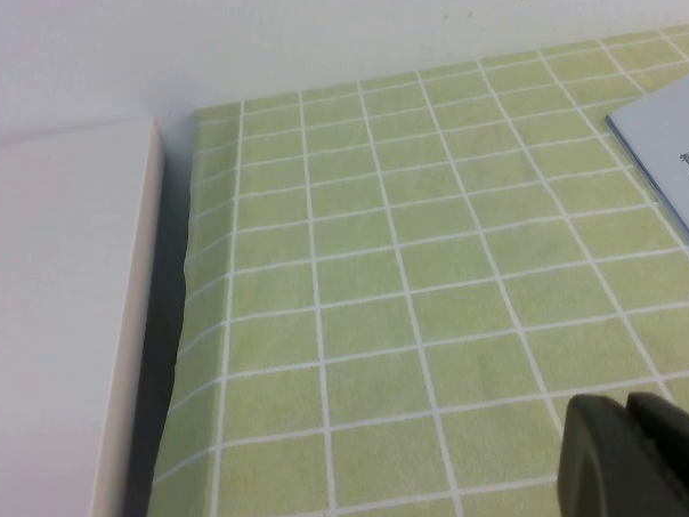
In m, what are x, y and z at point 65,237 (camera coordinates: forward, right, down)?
(0.487, -0.195, -0.014)

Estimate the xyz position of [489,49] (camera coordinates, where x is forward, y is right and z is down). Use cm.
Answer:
(59.8, 12.5, -17.9)

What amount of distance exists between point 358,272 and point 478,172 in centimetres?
12.1

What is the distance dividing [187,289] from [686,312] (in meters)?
0.284

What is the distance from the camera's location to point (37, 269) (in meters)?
0.462

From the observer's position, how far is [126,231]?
19.00 inches

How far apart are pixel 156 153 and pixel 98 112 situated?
0.068 metres

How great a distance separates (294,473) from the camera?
30.7 centimetres

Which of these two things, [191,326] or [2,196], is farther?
[2,196]

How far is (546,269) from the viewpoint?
38.3cm

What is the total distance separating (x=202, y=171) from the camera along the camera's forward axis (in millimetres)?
534

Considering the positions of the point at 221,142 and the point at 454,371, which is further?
the point at 221,142

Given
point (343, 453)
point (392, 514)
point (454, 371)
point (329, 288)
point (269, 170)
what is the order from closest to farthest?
point (392, 514), point (343, 453), point (454, 371), point (329, 288), point (269, 170)

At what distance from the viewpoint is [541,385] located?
32.3 centimetres

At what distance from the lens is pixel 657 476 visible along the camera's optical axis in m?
0.083

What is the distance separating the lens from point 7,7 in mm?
543

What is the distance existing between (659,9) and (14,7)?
1.718 feet

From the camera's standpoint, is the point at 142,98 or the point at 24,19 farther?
the point at 142,98

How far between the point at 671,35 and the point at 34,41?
0.519 meters

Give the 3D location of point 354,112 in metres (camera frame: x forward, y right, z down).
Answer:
(0.565, 0.008, -0.119)

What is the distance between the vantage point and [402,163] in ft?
1.620

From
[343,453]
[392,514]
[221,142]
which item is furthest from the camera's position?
[221,142]

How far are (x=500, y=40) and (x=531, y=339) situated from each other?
1.106 feet
